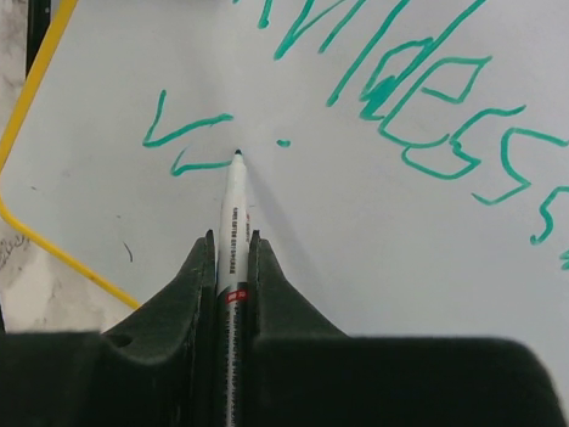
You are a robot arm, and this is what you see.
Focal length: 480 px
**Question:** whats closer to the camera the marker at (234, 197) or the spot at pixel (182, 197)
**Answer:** marker at (234, 197)

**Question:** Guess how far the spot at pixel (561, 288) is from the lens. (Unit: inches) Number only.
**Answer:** 8.3

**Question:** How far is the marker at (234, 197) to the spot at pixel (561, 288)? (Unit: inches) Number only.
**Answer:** 5.8

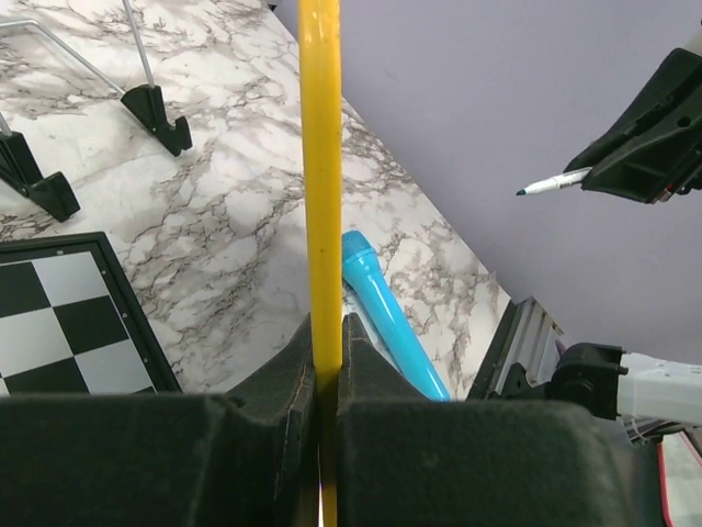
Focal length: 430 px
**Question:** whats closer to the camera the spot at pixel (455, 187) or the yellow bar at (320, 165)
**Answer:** yellow bar at (320, 165)

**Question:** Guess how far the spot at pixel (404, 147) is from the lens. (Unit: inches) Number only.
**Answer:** 32.1

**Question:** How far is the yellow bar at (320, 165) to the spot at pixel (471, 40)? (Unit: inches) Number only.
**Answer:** 29.2

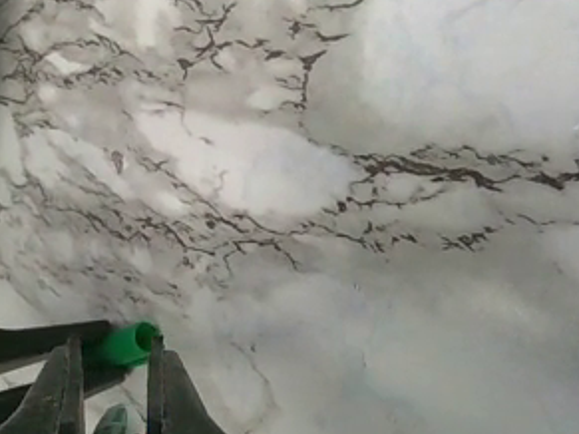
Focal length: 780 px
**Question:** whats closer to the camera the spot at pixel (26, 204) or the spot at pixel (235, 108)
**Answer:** spot at pixel (235, 108)

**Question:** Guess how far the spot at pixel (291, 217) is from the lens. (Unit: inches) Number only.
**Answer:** 8.0

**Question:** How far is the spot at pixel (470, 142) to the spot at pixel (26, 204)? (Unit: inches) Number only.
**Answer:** 6.8

